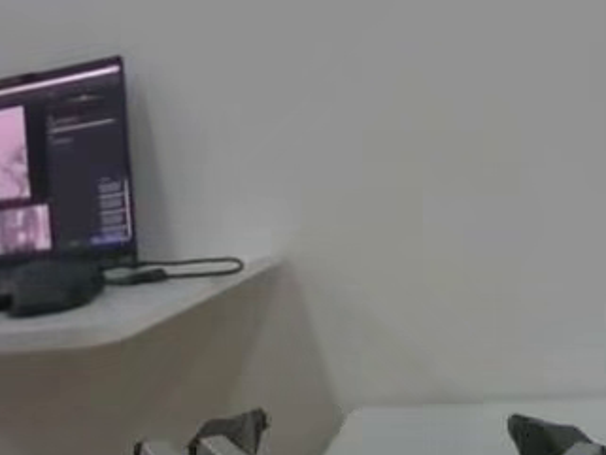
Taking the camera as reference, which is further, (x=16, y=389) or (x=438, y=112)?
(x=16, y=389)

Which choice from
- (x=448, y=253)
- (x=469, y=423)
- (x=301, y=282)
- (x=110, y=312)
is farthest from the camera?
(x=301, y=282)

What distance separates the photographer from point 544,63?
2.137 ft

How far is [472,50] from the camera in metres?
0.674

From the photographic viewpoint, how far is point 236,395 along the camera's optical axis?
0.813 metres

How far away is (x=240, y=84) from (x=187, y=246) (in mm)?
213

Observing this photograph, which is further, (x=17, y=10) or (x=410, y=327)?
(x=17, y=10)

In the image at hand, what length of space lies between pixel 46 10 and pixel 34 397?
528mm

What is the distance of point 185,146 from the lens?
798 mm

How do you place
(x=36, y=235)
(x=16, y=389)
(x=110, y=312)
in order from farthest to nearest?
(x=16, y=389)
(x=36, y=235)
(x=110, y=312)

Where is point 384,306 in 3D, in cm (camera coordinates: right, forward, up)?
(9.8, 73.6, -9.5)

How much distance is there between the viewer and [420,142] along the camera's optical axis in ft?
2.306

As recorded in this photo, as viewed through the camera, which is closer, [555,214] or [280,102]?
[555,214]

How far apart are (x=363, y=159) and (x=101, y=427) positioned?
1.743 ft

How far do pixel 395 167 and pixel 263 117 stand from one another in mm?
170

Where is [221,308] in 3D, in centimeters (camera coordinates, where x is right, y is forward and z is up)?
(-10.2, 80.6, -10.5)

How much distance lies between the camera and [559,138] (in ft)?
2.145

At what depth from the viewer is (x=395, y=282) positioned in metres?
0.728

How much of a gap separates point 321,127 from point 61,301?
14.00 inches

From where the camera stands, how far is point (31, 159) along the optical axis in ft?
2.721

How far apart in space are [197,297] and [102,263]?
0.887ft

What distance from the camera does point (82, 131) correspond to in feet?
2.638

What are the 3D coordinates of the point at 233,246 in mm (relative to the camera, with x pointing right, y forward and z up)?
(-85, 791, -25)
